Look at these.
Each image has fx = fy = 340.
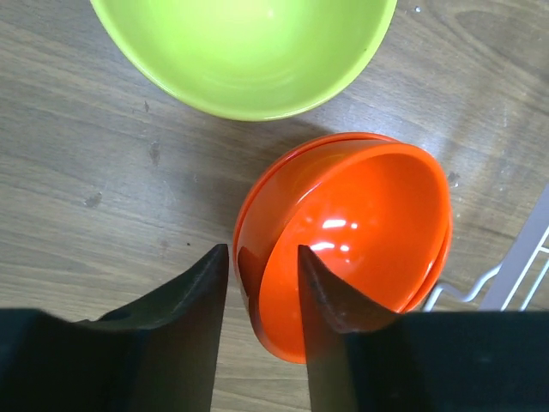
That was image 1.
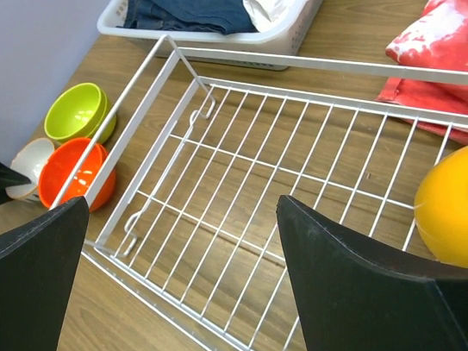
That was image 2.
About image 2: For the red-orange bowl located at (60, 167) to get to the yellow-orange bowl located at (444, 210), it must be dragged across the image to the right.
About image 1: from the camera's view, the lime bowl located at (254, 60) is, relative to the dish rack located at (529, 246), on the left.
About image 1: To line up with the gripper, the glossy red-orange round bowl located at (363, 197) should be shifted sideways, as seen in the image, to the left.
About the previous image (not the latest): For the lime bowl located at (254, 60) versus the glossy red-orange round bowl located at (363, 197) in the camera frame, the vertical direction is up.
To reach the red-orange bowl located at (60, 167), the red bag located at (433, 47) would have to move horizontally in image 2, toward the left.
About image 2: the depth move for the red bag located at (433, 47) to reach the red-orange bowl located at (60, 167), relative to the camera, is farther
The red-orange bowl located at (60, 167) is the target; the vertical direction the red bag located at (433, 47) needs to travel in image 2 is down.
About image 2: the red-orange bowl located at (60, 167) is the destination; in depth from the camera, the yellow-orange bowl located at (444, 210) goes farther
